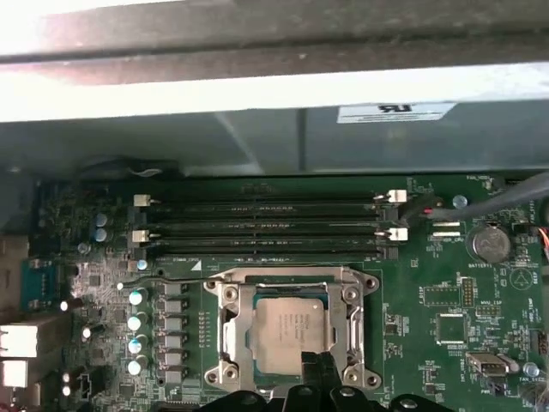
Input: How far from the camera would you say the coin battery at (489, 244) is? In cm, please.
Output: 18.7
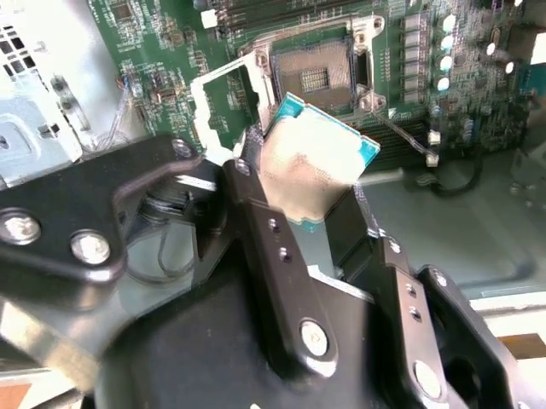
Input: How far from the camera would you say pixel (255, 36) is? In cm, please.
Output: 23.4
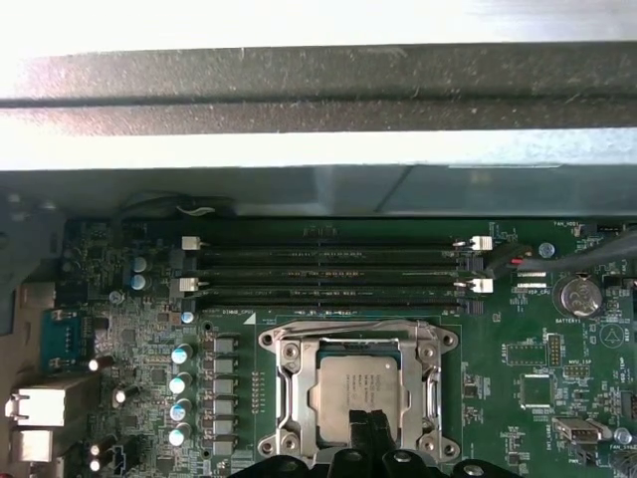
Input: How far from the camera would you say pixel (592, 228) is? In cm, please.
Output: 20.5
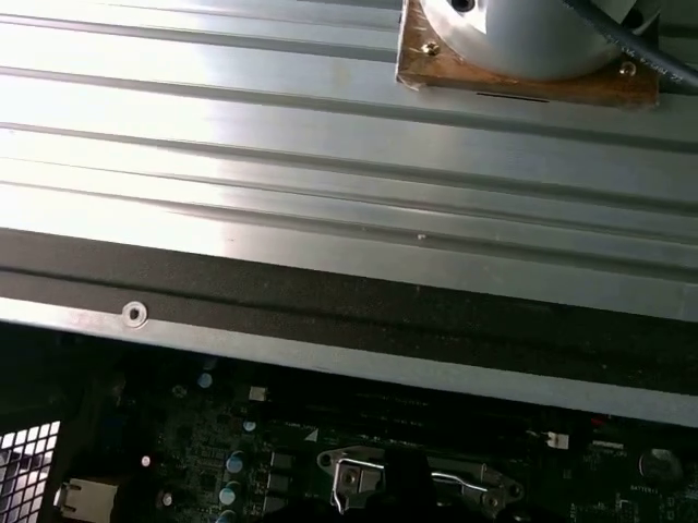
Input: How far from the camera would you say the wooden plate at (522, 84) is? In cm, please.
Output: 26.4
